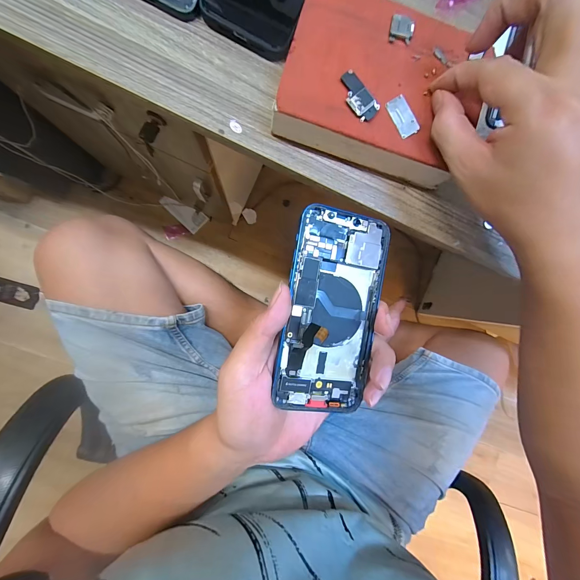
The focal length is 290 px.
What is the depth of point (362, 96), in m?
0.219
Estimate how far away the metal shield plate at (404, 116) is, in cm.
22.6
